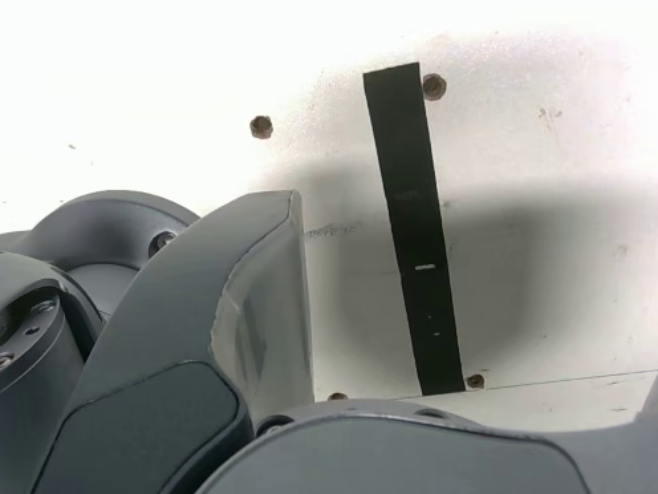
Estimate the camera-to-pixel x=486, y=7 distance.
approx. 175 millimeters
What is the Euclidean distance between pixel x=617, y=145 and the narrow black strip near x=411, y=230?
approx. 80 millimeters
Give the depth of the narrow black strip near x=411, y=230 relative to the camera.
approx. 212 millimeters
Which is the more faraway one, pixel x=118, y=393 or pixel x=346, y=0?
pixel x=346, y=0
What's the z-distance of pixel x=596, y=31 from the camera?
approx. 178 millimeters
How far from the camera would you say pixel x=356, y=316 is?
approx. 231 millimeters
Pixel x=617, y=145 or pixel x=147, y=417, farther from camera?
pixel x=617, y=145
